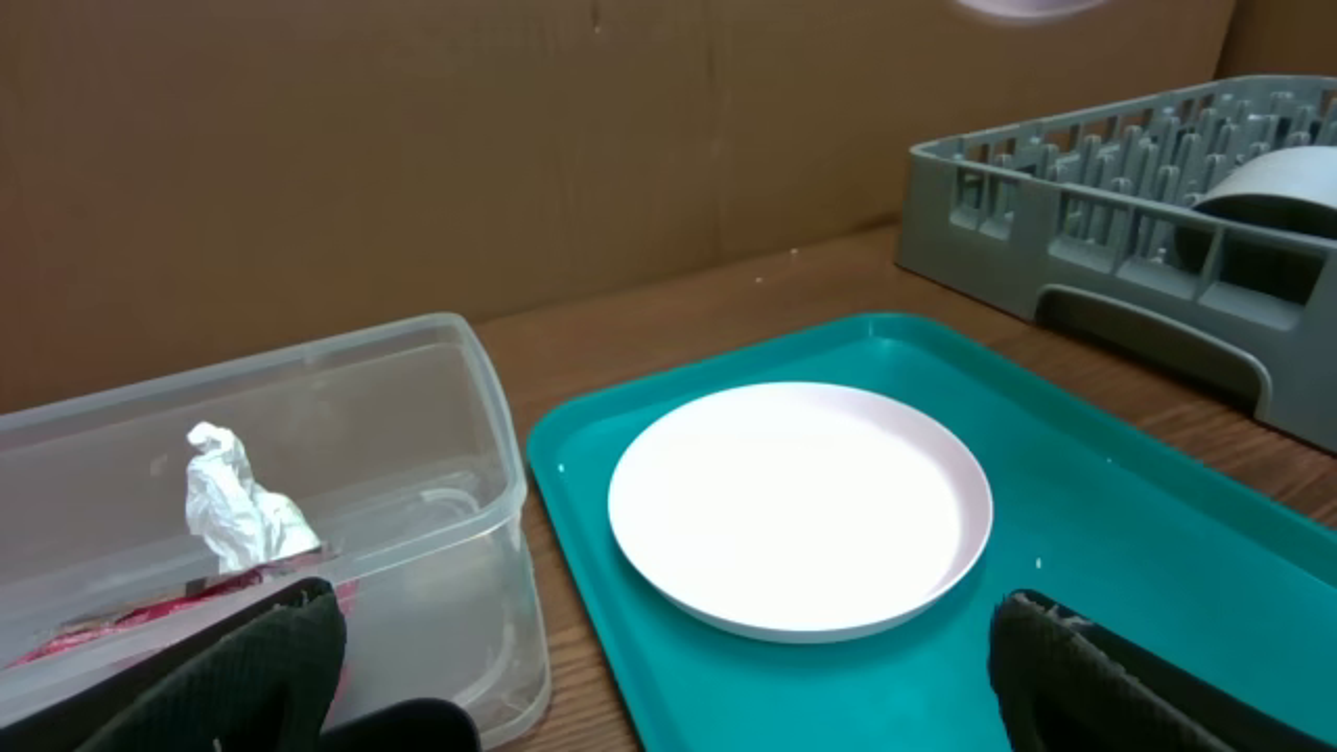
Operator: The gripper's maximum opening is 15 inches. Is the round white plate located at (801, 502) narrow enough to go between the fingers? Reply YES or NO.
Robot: YES.
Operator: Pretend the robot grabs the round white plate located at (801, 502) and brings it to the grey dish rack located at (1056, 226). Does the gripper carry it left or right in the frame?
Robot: Right.
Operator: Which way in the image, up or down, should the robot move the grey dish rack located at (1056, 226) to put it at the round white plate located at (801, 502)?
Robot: Down.
